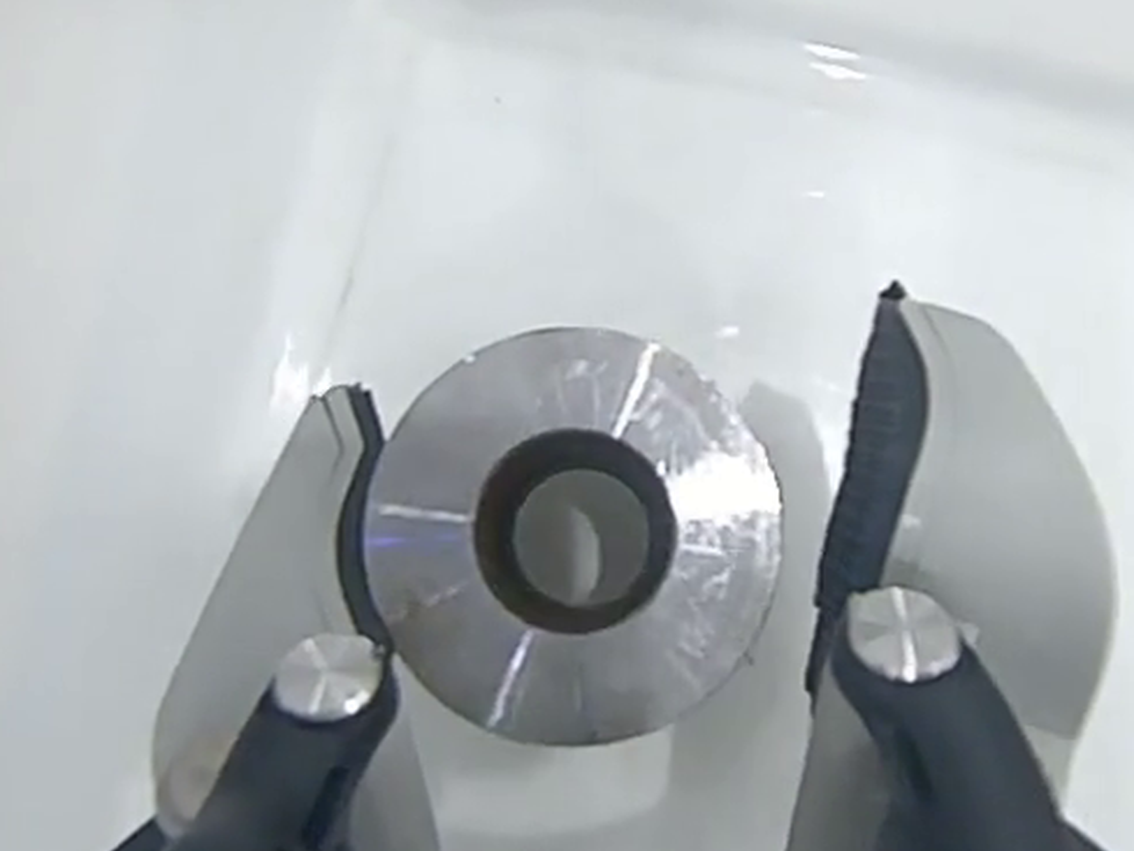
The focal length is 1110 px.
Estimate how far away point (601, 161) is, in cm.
15.7
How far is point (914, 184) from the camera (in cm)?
15.9
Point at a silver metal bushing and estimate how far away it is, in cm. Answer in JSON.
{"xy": [694, 583], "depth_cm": 10.0}
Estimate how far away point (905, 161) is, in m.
0.159
